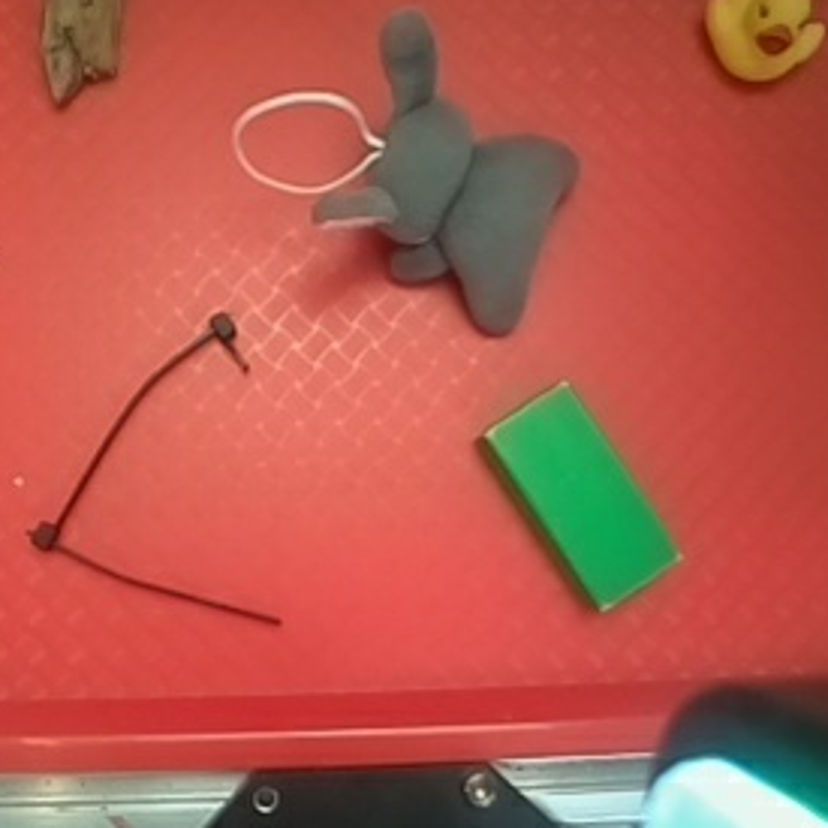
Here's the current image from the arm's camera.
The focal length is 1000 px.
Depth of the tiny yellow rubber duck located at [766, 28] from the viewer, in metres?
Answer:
The tiny yellow rubber duck located at [766, 28] sits about 0.300 metres away.
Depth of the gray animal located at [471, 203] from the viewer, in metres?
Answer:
The gray animal located at [471, 203] sits about 0.273 metres away.
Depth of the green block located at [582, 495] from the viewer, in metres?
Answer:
The green block located at [582, 495] sits about 0.287 metres away.
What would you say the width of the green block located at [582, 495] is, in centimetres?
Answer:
Around 3.2 centimetres across.
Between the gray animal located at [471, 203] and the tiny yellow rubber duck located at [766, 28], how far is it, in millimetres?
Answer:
Around 121 millimetres, point to point.
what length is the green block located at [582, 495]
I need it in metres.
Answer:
I'd guess 0.063 metres.
